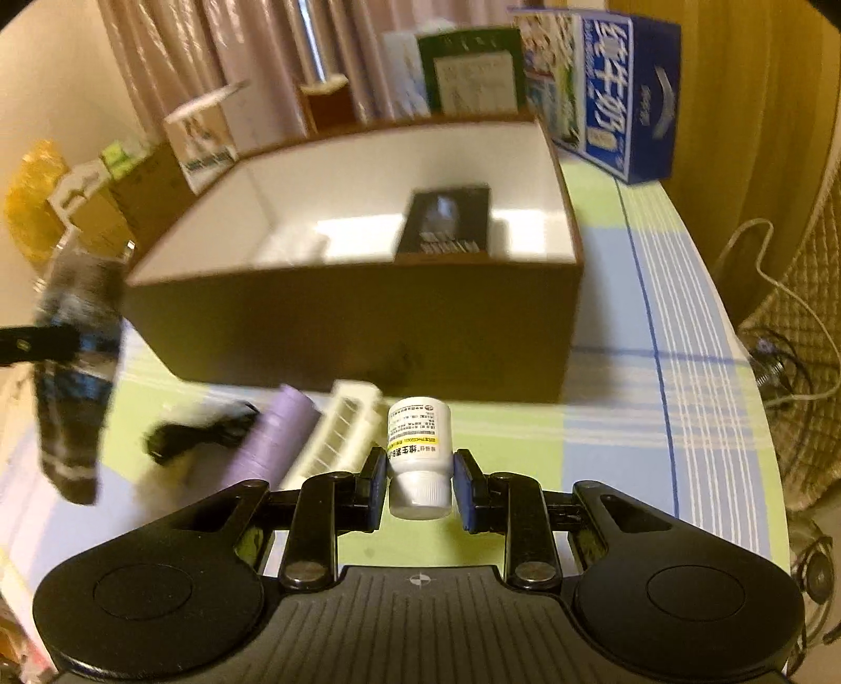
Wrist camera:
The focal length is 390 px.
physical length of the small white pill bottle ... 4.4 cm.
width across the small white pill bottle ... 2.2 cm.
